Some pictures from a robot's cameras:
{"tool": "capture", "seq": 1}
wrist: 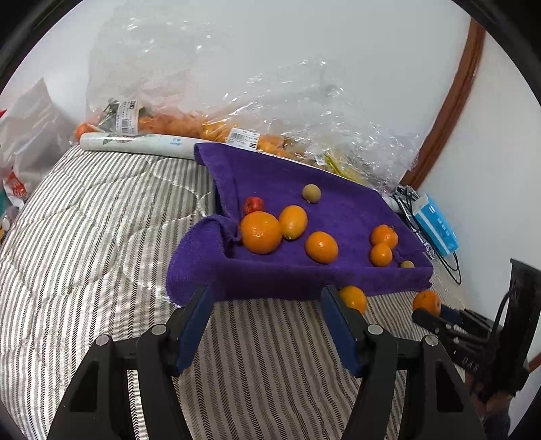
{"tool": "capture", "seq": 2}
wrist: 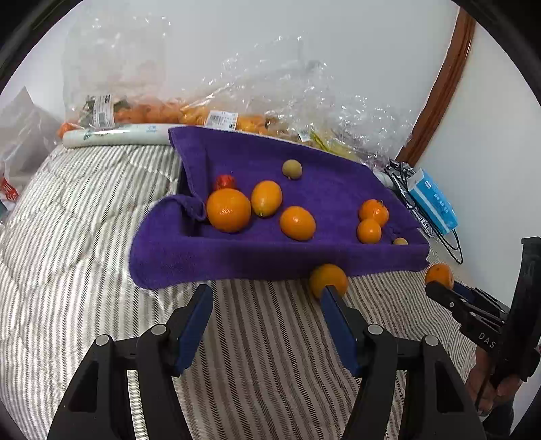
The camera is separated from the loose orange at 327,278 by 161 millimeters.
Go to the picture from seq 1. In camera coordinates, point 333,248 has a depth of 212 millimeters.
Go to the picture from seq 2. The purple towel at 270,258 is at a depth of 157 millimeters.
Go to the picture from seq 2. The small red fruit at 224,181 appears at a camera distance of 207 millimeters.
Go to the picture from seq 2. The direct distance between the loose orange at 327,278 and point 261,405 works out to 110 millimeters.
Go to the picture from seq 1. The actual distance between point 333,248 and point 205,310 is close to 154 millimeters.
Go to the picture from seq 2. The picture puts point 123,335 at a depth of 106 millimeters.
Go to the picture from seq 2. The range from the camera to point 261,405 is 105 millimeters.
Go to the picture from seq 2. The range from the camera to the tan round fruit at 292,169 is 279 millimeters.
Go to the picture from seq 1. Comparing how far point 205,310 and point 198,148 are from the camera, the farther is point 198,148.
